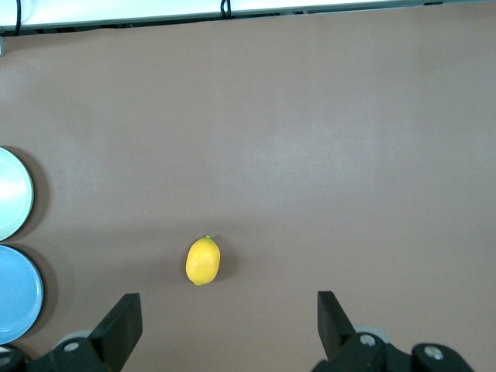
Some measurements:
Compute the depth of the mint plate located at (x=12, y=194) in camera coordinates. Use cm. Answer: 59.7 cm
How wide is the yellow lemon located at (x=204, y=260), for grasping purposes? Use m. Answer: 0.062 m
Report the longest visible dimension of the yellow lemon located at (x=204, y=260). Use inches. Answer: 3.6 in
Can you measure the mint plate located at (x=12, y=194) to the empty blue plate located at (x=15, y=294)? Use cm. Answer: 20.4 cm
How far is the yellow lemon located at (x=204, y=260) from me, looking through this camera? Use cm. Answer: 53.7 cm
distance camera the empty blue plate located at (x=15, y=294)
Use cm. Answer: 60.4 cm
